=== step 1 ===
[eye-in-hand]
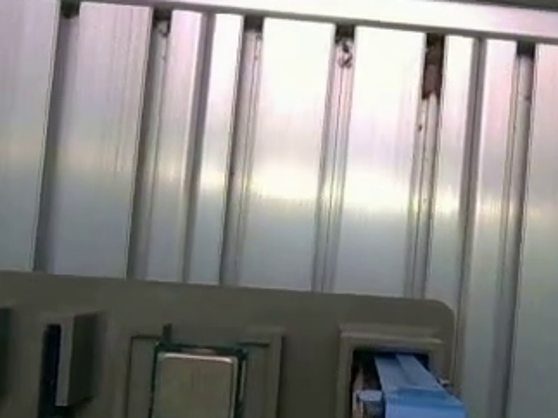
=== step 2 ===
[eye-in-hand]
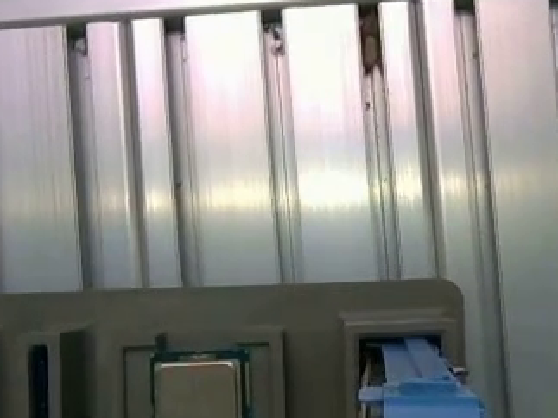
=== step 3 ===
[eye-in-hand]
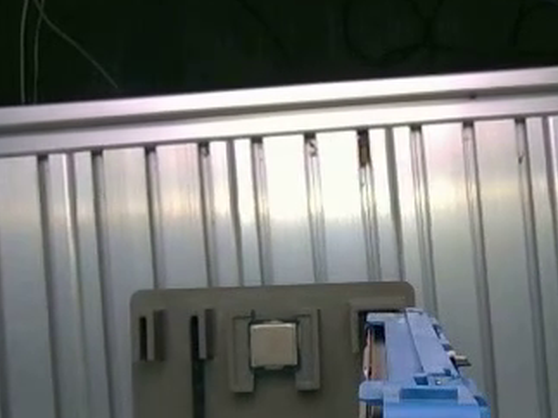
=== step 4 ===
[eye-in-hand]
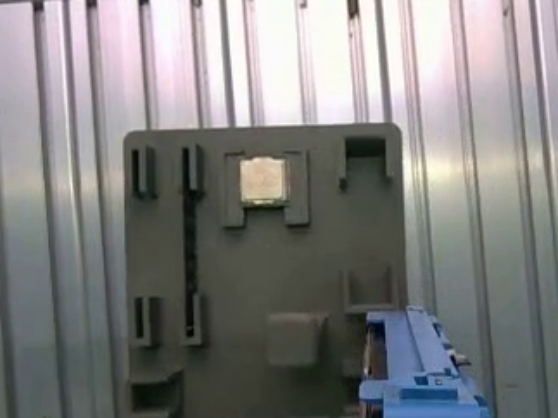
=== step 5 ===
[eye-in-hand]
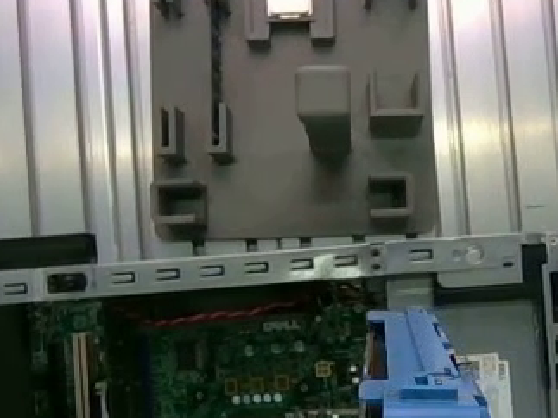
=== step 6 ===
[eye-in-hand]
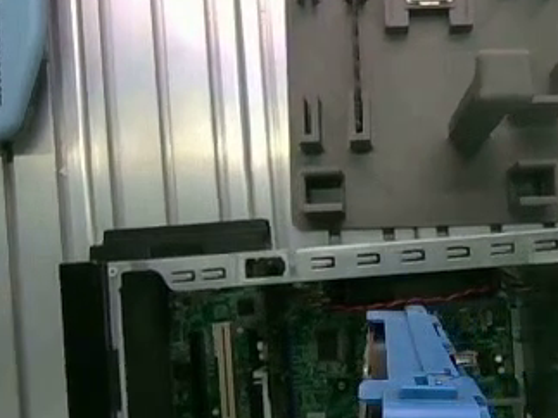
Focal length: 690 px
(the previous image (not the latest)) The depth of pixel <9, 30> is 0.562 m.
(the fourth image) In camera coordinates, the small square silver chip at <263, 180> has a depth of 0.511 m.
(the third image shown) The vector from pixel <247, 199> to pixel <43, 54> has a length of 1.053 m.
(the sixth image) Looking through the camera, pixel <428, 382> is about 0.134 m away.
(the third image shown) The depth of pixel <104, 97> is 1.417 m.
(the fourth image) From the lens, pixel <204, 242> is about 0.523 m away.
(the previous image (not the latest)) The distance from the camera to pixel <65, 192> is 0.543 m.
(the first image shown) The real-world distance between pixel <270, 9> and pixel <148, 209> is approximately 0.102 m.
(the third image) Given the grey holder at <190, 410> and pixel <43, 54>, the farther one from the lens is pixel <43, 54>.
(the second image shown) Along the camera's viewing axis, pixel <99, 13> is 0.300 m out.
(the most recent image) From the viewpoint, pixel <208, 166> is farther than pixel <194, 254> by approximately 0.171 m.
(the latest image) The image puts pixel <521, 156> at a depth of 0.491 m.
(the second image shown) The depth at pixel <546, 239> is 0.271 m.
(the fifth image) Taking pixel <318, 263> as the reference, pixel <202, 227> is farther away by 0.178 m.
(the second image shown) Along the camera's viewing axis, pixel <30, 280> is 0.292 m out.
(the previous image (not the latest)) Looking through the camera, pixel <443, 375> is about 0.140 m away.
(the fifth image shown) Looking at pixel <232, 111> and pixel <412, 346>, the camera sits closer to pixel <412, 346>.
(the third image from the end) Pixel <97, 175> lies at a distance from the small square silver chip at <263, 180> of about 0.130 m.
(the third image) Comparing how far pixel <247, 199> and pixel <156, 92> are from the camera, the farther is pixel <156, 92>.
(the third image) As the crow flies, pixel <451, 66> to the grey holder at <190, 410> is 1.040 m.
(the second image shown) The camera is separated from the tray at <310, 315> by 0.268 m.
